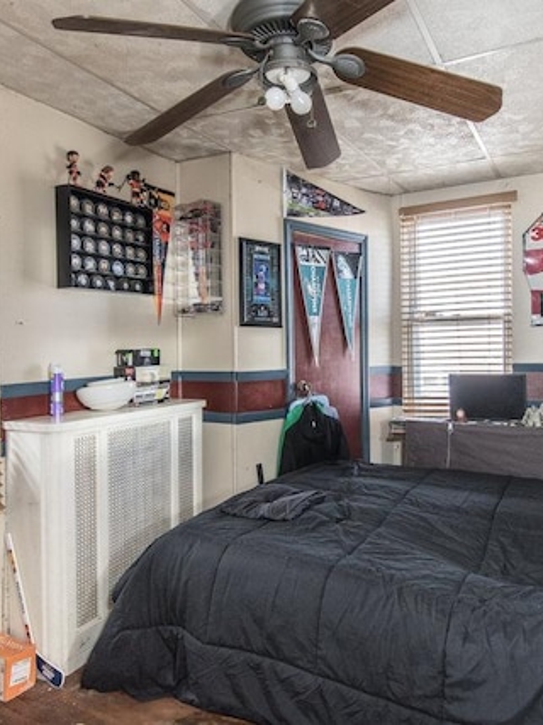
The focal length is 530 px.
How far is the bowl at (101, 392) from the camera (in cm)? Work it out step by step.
Opposite edges: (76, 397), (135, 390)
Real size ≈ 29.6 cm
Apparent size = sqrt((135 - 76)^2 + (397 - 390)^2) = 59 px
Depth = focal length * real size / apparent size = 530 * 29.6 / 59 = 265.9 cm
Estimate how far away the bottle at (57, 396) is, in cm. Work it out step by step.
Opposite edges: (57, 365), (57, 421)
Real size ≈ 26.2 cm
Apparent size = 421 - 365 = 56 px
Depth = focal length * real size / apparent size = 530 * 26.2 / 56 = 248.0 cm
